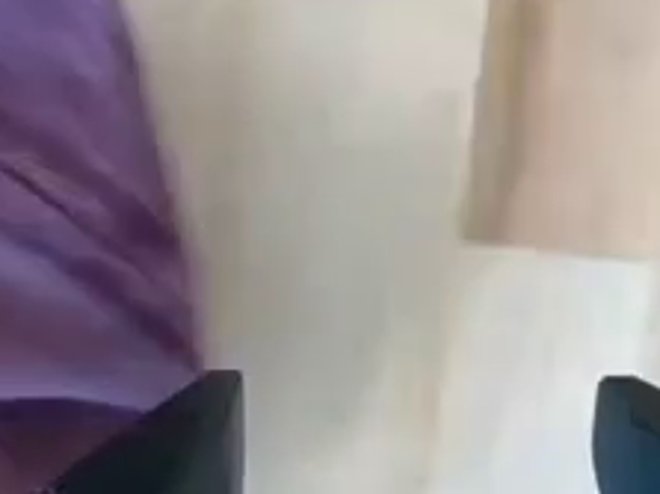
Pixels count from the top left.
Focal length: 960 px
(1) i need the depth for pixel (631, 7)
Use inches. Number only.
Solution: 6.8
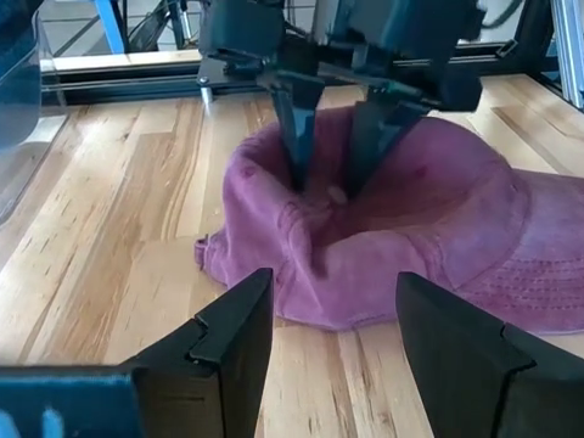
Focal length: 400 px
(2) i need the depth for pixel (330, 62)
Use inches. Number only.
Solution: 9.1
